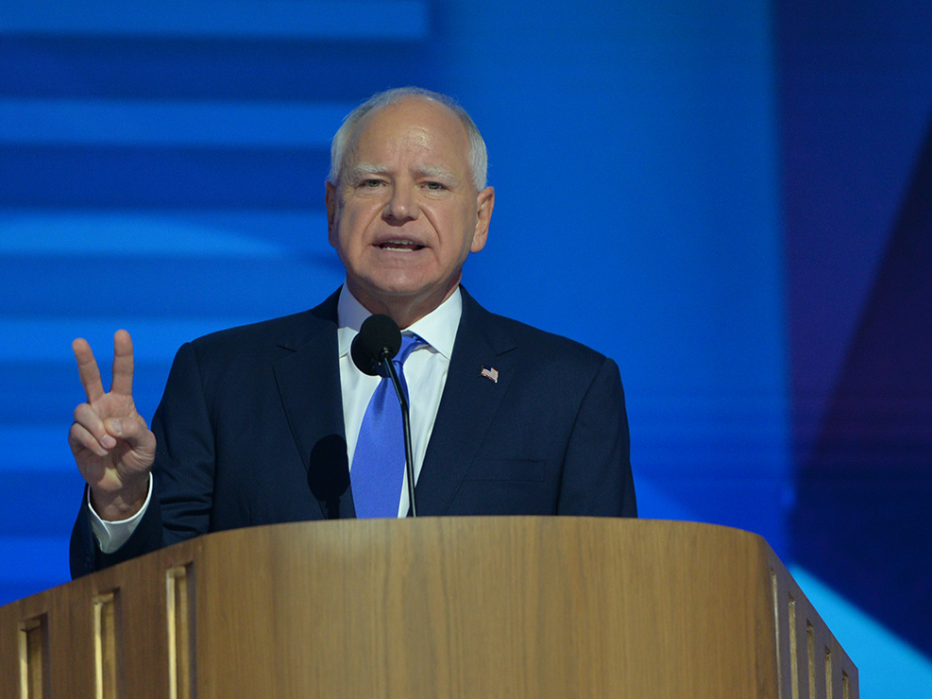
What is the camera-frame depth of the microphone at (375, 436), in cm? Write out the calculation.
Edge pixels: (373, 314), (385, 517)
Actual size parallel to the image plane ~ 19.1 cm
Apparent size = sqrt((385 - 373)**2 + (517 - 314)**2) = 203 px
Focal length ~ 10540 px
Distance from the camera = focal length * actual size / apparent size = 10540 * 19.1 / 203 = 991.7 cm
